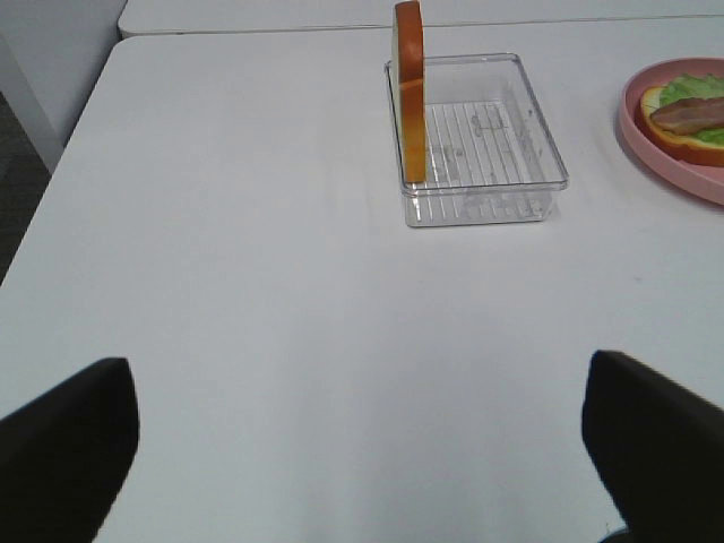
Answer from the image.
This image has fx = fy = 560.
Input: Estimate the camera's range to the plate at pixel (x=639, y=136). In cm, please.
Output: Approximately 51.2 cm.
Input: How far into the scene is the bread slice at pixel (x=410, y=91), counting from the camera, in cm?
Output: It's roughly 44.4 cm from the lens.
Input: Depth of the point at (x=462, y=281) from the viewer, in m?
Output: Roughly 0.442 m from the viewpoint.
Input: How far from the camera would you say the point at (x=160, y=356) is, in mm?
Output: Its depth is about 403 mm.
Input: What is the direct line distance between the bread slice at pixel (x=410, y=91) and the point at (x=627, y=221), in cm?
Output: Somewhere around 21.7 cm.
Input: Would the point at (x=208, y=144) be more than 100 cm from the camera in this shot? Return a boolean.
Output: False
